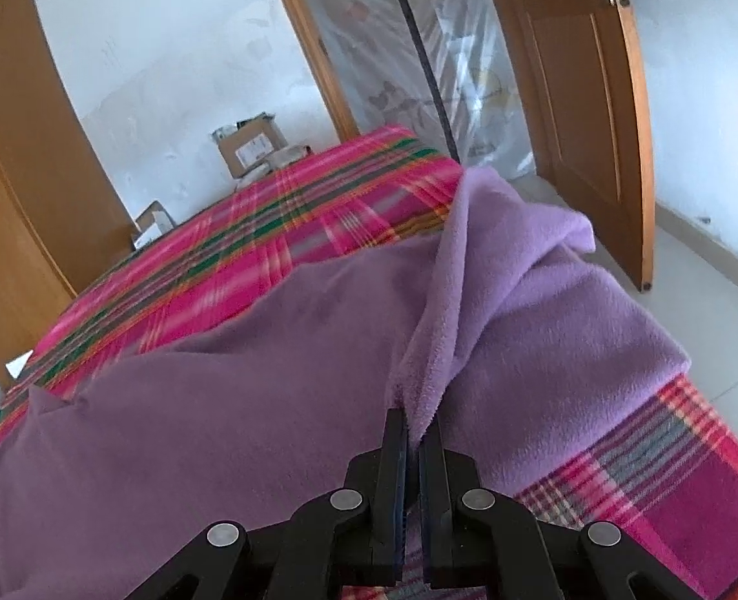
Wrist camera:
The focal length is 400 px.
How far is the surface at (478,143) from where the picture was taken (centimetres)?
181.2
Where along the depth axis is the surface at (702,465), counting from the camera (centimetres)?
8.7
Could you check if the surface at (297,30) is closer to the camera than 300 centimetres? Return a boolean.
true
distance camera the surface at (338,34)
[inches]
57.1
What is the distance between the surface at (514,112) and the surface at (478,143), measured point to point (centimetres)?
25.6
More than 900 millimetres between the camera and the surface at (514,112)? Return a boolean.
true
